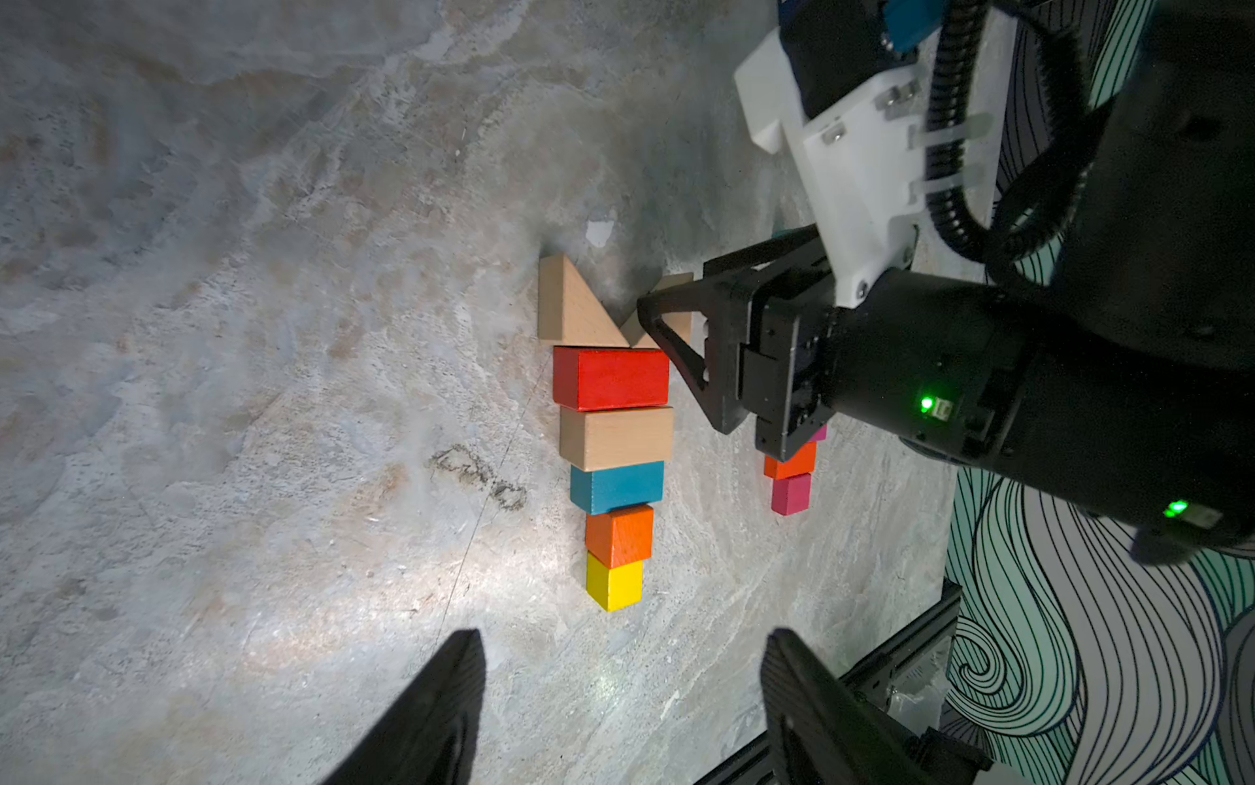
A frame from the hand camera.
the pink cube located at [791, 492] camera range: 35 centimetres
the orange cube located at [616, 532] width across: 4 centimetres
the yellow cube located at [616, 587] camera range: 25 centimetres
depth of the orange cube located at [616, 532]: 25 centimetres
